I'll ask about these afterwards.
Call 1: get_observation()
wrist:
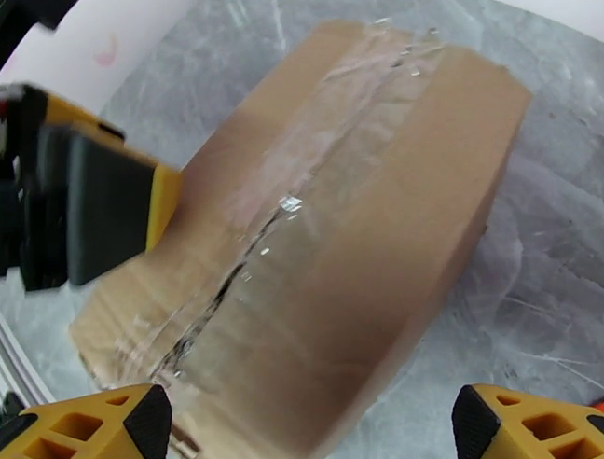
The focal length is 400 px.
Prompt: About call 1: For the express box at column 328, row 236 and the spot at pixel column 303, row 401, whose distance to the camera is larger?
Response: the express box at column 328, row 236

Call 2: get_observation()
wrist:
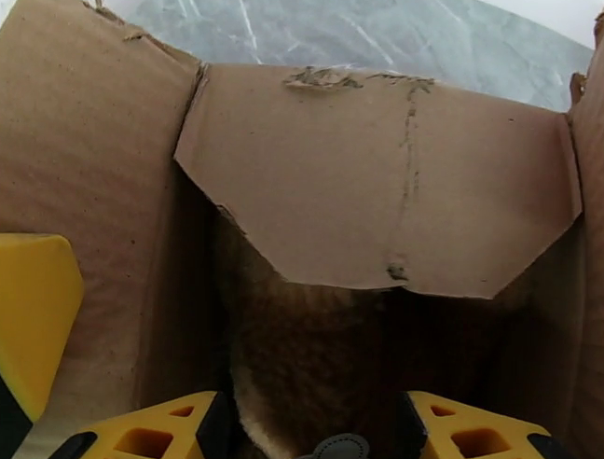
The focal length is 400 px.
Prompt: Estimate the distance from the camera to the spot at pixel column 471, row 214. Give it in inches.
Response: 4.2 inches

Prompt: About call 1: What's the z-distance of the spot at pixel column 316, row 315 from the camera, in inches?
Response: 5.5 inches

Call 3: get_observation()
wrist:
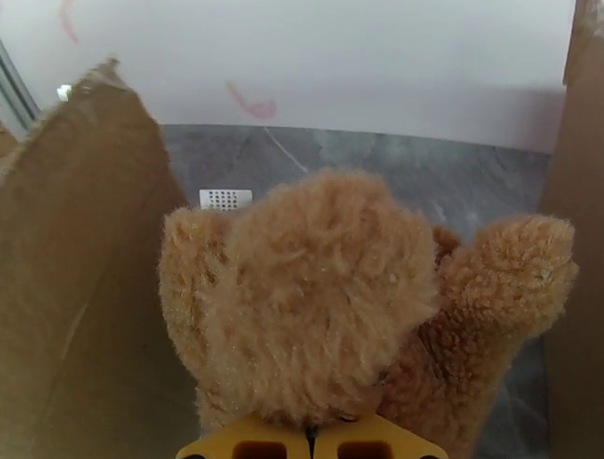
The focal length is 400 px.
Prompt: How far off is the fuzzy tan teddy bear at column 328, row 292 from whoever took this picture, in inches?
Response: 2.8 inches

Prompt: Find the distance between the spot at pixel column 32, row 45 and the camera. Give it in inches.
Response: 15.6 inches

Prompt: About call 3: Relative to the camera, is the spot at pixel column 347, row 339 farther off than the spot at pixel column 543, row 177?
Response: no

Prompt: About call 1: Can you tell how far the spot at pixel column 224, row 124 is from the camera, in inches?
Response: 7.7 inches

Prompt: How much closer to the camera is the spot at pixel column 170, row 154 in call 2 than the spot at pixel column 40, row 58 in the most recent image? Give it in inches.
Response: 11.8 inches

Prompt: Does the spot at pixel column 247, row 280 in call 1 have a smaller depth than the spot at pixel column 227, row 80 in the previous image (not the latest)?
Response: no

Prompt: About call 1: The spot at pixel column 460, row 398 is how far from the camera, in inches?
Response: 3.5 inches

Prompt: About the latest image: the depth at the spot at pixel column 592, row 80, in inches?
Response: 5.6 inches

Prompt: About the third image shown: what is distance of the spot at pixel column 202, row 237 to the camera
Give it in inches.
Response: 3.3 inches

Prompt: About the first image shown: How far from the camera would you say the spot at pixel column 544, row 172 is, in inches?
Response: 12.0 inches

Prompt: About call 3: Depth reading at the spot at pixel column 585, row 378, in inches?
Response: 6.3 inches

